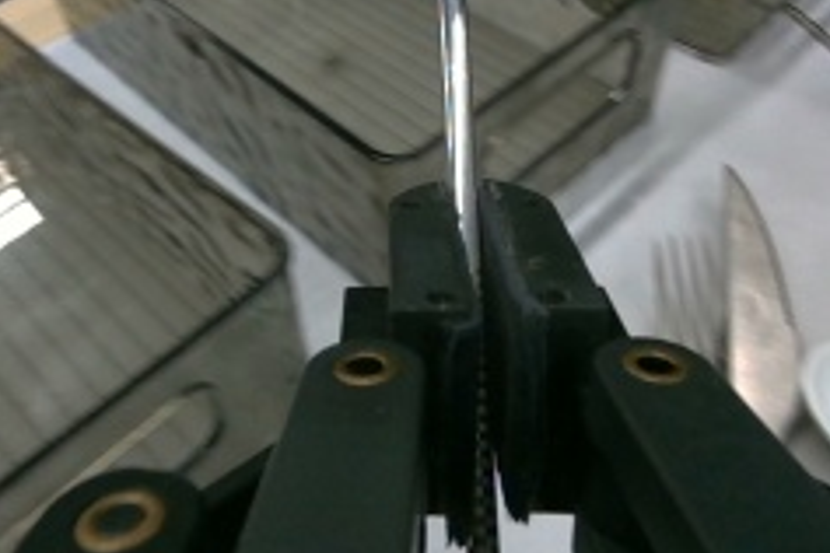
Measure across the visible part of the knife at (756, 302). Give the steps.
Real size ≈ 1.7 cm
Endpoints: (730, 302), (786, 302)
Size in the image = 786 - 730 = 56 px
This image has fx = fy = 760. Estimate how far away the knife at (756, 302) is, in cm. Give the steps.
Distance from the camera = focal length × real size / size in the image = 760 × 1.7 / 56 = 23.1 cm
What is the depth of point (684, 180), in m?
0.296
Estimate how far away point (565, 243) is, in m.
0.091
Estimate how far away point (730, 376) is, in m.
0.229
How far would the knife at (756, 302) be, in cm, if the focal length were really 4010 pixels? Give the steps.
Distance from the camera = focal length × real size / size in the image = 4010 × 1.7 / 56 = 121.7 cm
